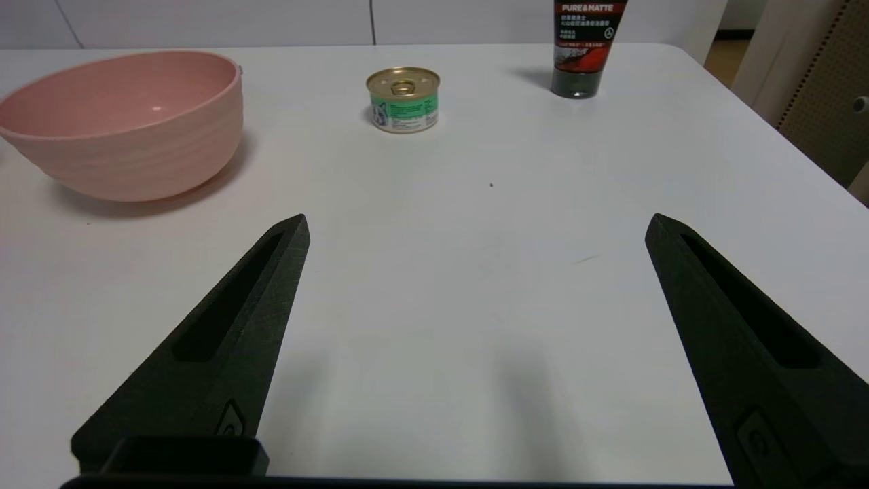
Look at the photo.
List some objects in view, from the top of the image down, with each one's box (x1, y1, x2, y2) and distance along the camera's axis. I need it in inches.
pink plastic bowl: [0, 51, 243, 201], 10.4 in
green tin can: [367, 67, 440, 134], 14.8 in

